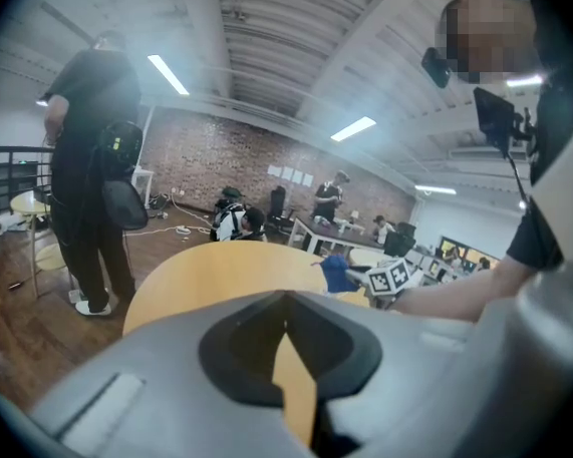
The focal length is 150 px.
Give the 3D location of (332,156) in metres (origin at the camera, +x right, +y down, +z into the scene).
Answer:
(1.161, -1.778, 3.446)

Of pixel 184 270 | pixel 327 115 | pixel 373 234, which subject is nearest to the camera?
pixel 184 270

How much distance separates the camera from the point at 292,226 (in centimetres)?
315.4

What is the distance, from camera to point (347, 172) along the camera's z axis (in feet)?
11.978

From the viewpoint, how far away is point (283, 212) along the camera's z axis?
354.3 cm

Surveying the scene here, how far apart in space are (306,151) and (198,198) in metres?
2.752

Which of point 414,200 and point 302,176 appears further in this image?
point 414,200

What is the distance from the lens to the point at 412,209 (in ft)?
14.783

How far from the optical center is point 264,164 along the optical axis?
318.2 cm

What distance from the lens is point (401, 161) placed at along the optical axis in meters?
3.216

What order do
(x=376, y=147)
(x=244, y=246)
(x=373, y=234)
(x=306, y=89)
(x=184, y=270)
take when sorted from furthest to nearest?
(x=373, y=234)
(x=376, y=147)
(x=306, y=89)
(x=244, y=246)
(x=184, y=270)

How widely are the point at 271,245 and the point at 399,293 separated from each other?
697mm

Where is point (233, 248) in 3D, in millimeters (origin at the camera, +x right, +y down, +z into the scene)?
(-258, 95, 710)

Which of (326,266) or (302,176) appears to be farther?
(302,176)

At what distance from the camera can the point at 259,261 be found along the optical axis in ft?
2.249

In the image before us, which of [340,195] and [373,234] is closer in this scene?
[340,195]

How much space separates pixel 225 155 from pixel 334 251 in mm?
3217

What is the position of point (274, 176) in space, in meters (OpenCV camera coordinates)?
(-0.269, -1.188, 3.303)

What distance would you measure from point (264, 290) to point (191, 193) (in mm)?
3431

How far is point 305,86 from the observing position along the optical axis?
190.7 cm

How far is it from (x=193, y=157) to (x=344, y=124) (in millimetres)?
3379

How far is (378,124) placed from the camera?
227.5cm

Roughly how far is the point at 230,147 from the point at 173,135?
139.6 cm
